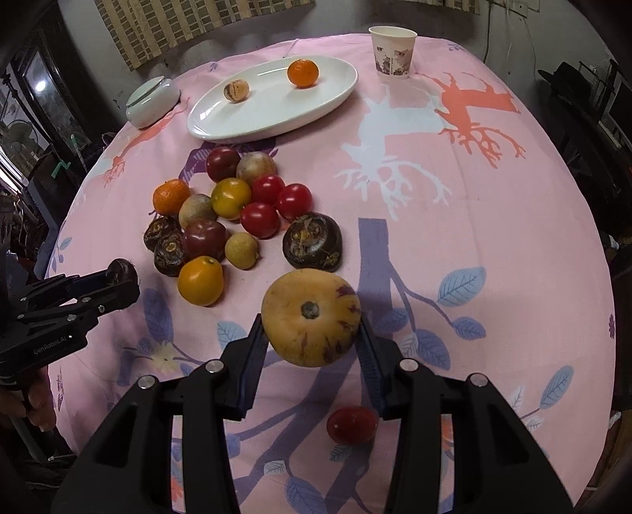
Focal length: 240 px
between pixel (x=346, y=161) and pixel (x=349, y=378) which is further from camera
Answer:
pixel (x=346, y=161)
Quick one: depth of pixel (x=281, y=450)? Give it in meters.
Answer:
0.132
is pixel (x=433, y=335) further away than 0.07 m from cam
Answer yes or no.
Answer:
yes
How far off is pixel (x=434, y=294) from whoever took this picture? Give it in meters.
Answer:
0.162
